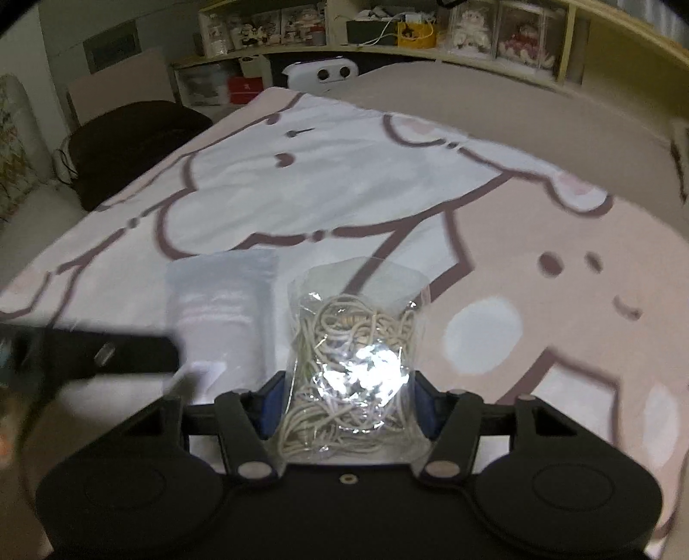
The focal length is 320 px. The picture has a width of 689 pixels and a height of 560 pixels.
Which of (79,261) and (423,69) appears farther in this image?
(423,69)

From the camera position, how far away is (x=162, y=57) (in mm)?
1041

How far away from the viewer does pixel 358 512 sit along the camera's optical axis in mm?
45

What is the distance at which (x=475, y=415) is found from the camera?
0.077m

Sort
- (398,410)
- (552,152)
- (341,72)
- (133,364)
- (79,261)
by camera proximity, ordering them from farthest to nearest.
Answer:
(341,72), (552,152), (79,261), (398,410), (133,364)

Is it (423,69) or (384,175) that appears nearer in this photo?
(384,175)

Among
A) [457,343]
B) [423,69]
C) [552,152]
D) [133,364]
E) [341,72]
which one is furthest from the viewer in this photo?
[341,72]

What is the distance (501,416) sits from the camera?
0.081 m

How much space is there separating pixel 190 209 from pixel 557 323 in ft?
1.077

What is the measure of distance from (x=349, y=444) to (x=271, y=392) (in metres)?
0.044

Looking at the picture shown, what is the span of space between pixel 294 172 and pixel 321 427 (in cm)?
25.9

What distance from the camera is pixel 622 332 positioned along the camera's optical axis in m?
0.185

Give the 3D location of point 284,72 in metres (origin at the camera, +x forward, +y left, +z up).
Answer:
(0.742, 0.194, 0.652)

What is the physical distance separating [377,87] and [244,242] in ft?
1.541

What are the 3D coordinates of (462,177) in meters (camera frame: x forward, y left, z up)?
(0.293, -0.111, 0.122)

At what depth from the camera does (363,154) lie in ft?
1.051

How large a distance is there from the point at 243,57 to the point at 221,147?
1039mm

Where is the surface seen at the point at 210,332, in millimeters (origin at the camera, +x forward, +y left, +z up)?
(196, 93, -22)

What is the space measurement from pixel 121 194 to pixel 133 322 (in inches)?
8.63

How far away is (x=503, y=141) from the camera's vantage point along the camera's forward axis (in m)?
0.382

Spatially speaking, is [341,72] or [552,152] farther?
[341,72]

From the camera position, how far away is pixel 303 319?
0.155 metres

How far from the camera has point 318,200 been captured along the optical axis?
0.277 metres
